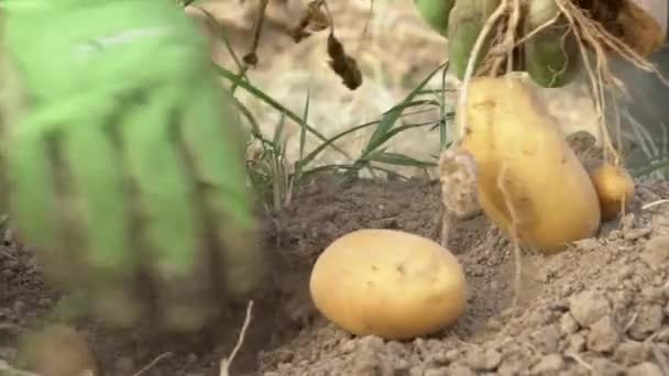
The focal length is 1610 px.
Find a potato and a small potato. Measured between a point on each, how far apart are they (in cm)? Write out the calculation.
Potato: at (527, 165), depth ≈ 79.6 cm
Small potato: at (388, 285), depth ≈ 73.4 cm
Offset in the image plane ≈ 9.0 cm
Depth offset = 79.6 - 73.4 = 6.2 cm
Distance = √(offset in the image plane² + depth offset²) = √(9.0² + 6.2²) = 10.9 cm
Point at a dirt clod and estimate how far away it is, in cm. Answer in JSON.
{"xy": [589, 307], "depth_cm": 73.0}
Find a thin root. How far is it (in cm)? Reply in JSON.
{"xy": [513, 238], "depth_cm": 77.0}
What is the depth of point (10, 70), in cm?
73.5
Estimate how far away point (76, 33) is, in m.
0.726
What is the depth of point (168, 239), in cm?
73.5
